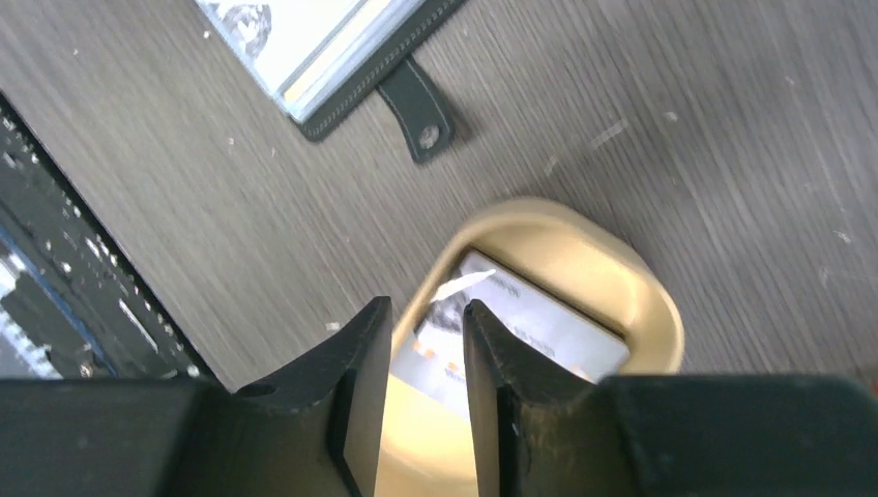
Sliding the camera sideways to get the card holder at pixel (305, 47) out of the shot quickest, which way should it move, left or right? Answer: Right.
Which side of the card holder at pixel (305, 47) would you tap to send it toward the middle of the picture, left or right? Answer: Left.
